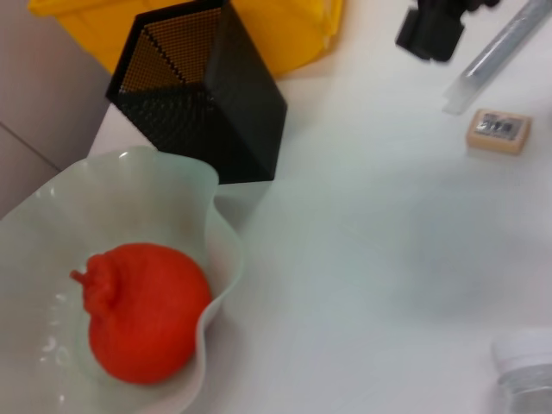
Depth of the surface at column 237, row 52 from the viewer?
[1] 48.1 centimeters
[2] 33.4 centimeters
[2]
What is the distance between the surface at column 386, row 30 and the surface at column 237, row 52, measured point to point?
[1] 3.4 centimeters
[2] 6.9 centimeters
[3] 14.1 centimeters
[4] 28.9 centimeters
[3]
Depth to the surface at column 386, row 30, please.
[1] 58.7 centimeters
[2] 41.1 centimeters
[2]
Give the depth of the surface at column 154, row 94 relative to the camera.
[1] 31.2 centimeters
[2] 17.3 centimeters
[1]
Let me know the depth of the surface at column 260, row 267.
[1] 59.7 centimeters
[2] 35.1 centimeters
[2]
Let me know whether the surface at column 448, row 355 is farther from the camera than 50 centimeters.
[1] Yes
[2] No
[2]
